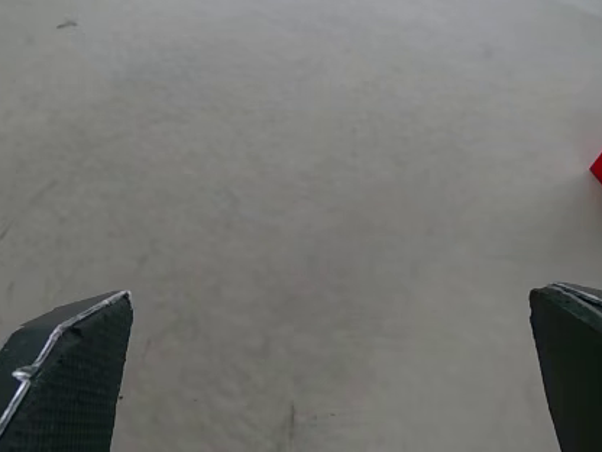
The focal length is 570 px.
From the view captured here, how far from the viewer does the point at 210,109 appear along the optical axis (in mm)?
232

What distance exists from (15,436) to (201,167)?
160 millimetres

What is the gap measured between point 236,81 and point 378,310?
4.70 inches

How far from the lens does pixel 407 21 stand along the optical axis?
0.921 feet

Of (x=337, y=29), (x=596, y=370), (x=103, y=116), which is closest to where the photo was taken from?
(x=596, y=370)

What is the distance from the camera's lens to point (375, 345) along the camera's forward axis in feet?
0.57

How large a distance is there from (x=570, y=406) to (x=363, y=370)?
3.49 inches

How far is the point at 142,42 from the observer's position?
255mm

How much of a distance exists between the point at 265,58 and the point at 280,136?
48 millimetres

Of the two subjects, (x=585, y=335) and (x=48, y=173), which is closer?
(x=585, y=335)

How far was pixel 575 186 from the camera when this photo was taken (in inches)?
8.70

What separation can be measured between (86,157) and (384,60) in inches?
5.38

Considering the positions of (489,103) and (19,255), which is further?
(489,103)

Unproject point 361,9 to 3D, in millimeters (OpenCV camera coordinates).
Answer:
(29, -106, 283)

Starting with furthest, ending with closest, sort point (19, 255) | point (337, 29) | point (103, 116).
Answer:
point (337, 29) > point (103, 116) > point (19, 255)

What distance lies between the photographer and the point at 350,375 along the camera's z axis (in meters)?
0.17

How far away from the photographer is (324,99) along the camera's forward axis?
241mm

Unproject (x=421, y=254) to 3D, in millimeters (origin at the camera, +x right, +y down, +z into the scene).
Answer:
(41, 10, 197)

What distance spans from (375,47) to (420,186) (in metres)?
0.08

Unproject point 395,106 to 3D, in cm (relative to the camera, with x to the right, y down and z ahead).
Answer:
(4.0, -5.0, 24.2)

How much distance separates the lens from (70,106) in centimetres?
22.7

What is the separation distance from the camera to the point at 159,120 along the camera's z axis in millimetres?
226

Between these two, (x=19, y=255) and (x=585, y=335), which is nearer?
(x=585, y=335)
